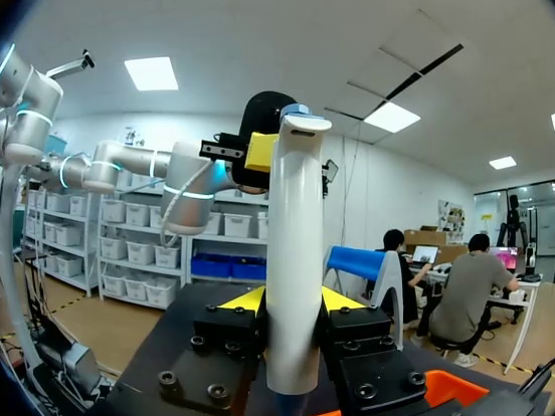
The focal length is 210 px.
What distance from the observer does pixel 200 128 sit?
2729 millimetres

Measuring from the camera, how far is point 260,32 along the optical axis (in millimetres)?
1333

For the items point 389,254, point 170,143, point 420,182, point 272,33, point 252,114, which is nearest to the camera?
point 252,114

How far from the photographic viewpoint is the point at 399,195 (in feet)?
10.820

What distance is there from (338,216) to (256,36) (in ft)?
8.240

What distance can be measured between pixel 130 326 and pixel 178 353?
1.835m

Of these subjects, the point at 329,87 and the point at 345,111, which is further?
the point at 345,111

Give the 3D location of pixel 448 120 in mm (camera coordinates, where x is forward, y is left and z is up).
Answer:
(1978, -2273, 1216)

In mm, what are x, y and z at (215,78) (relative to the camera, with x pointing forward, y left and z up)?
(2001, 720, 1446)

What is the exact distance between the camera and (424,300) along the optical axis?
2.411 m

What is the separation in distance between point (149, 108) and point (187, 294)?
9.626 feet

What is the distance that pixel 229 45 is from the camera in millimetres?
1492

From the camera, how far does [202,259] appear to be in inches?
90.03

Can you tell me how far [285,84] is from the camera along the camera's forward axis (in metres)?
2.087

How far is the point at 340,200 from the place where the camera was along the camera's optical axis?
9.934 ft

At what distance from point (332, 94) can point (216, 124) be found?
1.622m

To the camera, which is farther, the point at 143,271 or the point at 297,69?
the point at 143,271
